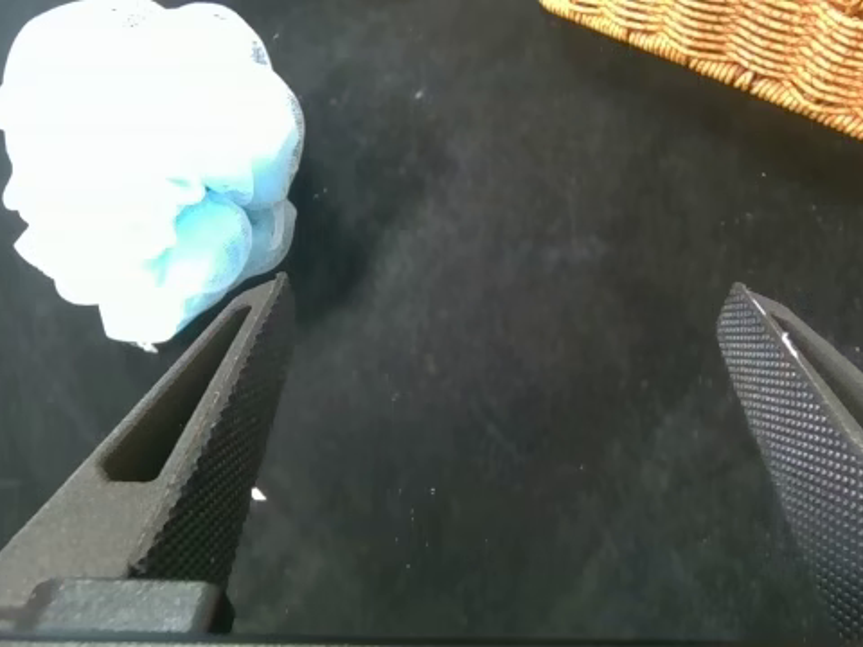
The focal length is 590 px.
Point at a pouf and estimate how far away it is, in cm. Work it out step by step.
Position in the image: (144, 162)
Endpoints: (9, 175), (295, 175)
Span in pixels = 295 − 9 = 286 px
True span ≈ 11.3 cm
Depth = focal length × true span / span in pixels = 590 × 11.3 / 286 = 23.3 cm
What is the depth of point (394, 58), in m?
0.317
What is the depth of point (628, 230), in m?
0.247
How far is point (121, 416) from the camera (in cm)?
29.8
